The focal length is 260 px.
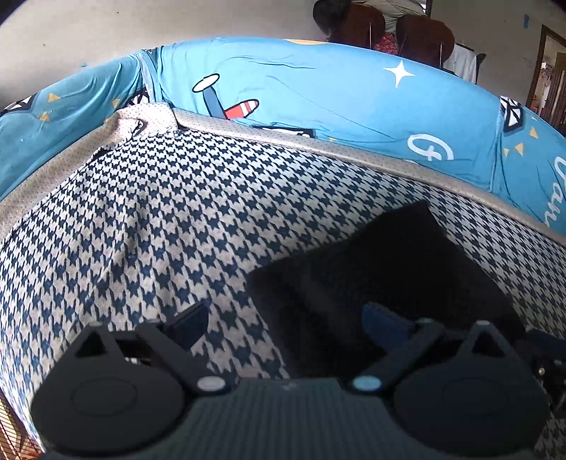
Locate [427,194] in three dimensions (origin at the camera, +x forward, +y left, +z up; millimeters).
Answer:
(336, -198, 71)

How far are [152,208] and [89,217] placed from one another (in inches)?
3.50

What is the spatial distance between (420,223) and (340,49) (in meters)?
0.322

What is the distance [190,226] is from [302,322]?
16.4cm

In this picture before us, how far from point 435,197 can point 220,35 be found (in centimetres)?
107.5

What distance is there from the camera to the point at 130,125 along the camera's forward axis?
0.408m

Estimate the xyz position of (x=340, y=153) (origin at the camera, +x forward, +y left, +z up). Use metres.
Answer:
(0.383, -0.079, 0.138)

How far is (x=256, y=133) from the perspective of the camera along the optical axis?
0.405m

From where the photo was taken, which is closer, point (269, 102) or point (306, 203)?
point (306, 203)

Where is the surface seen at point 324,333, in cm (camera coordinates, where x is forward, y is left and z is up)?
(18.1, -2.5, -6.4)

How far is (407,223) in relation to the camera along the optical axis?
9.08 inches

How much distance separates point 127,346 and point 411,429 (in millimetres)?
90

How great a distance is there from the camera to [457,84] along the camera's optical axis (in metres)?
0.298

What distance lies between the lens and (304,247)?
263 mm

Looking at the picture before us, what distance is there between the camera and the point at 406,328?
93 millimetres

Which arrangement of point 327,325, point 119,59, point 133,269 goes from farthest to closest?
point 119,59 → point 133,269 → point 327,325

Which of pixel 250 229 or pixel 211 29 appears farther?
pixel 211 29

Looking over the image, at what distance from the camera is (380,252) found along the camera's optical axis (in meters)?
0.215

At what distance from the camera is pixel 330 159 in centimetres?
38.3

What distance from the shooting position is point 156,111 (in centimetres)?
43.0

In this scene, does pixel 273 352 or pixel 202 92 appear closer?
pixel 273 352

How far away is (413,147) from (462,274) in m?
0.246

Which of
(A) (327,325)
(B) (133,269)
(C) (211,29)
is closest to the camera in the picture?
(A) (327,325)
